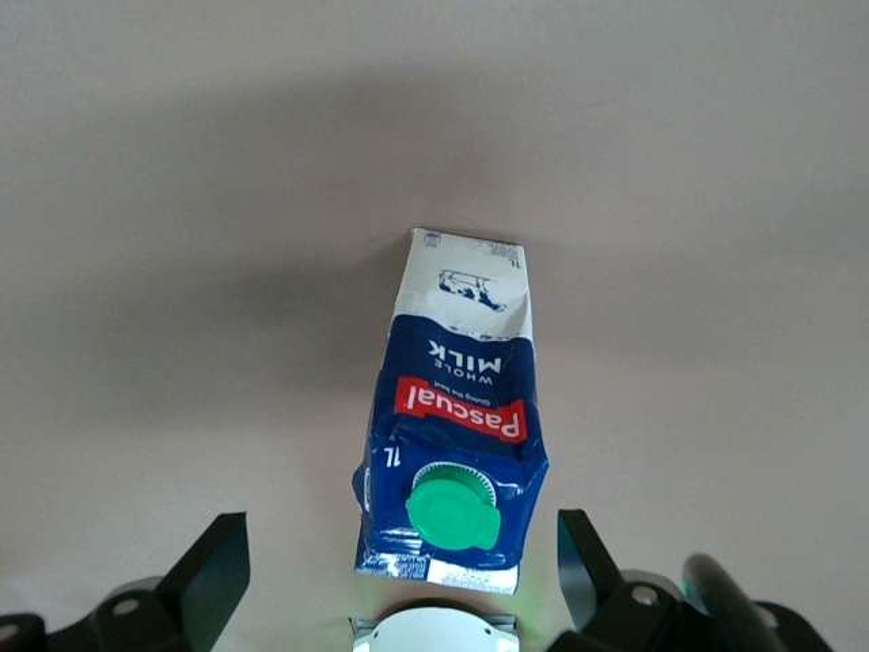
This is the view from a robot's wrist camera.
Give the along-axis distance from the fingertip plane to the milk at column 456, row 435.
~41 mm
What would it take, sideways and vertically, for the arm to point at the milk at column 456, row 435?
19 mm to the right, 14 mm up
